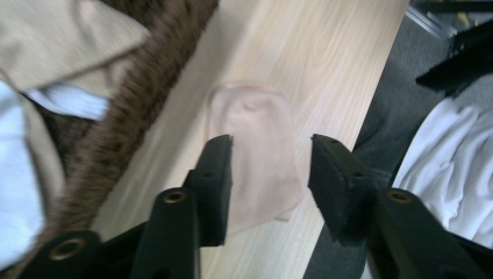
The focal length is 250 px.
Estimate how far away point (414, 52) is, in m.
1.076
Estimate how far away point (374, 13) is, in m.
0.265
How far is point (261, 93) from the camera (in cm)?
22.2
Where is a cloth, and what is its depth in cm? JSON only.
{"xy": [250, 113], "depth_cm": 21.8}
